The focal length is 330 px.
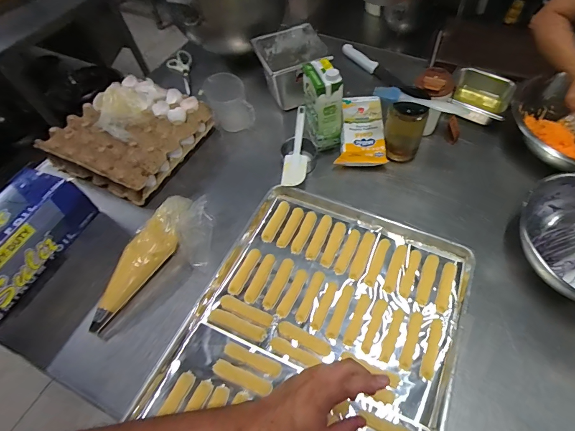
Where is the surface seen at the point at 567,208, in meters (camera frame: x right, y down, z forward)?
(0.602, -0.016, 0.653)

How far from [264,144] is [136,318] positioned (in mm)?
513

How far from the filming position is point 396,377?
1.752 ft

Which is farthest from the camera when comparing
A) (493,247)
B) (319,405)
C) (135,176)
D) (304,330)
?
(135,176)

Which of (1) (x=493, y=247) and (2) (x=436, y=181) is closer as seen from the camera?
(1) (x=493, y=247)

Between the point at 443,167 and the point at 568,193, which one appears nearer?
the point at 568,193

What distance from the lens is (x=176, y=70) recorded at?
1045mm

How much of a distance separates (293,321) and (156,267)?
0.953 feet

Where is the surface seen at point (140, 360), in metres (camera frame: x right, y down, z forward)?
(-0.253, 0.253, 0.615)

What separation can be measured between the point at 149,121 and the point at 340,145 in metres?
0.460

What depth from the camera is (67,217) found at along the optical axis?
2.369 ft

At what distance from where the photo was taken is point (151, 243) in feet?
2.199

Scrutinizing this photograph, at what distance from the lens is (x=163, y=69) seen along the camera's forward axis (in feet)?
3.478

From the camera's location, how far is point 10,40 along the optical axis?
123.0 centimetres

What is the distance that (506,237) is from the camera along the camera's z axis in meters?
0.677

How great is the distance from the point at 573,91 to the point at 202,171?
911mm

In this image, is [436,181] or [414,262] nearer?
[414,262]

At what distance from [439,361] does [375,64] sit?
32.97 inches

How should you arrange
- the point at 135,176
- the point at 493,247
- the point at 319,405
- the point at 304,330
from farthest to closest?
the point at 135,176, the point at 493,247, the point at 304,330, the point at 319,405

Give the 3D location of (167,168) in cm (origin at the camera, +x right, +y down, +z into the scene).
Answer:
(-27.5, -10.9, 81.6)

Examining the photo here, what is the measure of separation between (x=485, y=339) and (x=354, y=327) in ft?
0.795

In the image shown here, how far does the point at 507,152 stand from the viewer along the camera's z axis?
0.810m

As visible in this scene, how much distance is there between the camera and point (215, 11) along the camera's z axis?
2.904 feet
